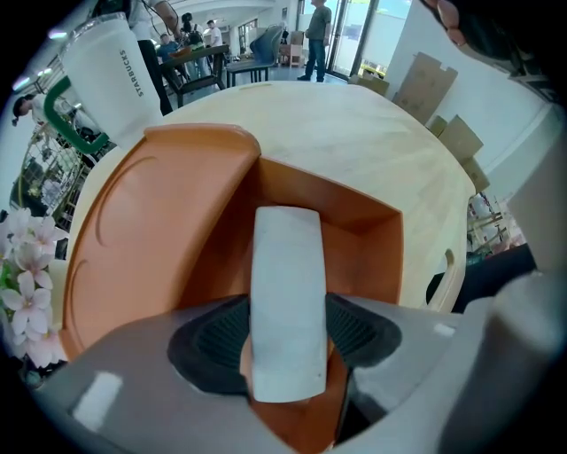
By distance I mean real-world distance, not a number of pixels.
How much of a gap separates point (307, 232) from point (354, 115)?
1.200ft

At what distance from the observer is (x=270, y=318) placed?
0.257 feet

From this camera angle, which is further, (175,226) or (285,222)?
(285,222)

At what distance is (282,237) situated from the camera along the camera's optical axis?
0.098m

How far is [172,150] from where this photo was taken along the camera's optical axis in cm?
7.6

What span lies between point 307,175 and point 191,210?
0.076 metres

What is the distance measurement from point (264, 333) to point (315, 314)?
0.037 meters

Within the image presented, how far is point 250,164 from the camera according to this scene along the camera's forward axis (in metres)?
0.078

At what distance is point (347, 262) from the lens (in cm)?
12.2

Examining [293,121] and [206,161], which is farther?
[293,121]

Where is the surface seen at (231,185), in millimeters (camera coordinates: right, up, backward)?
(-30, 25, -70)

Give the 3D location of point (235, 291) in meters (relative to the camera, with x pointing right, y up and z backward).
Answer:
(-0.047, -0.059, -0.118)

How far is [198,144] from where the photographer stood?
7.8 cm

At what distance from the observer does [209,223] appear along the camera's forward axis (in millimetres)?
63

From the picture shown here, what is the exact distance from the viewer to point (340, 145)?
7.62 inches

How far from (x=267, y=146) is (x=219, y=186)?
0.153 metres
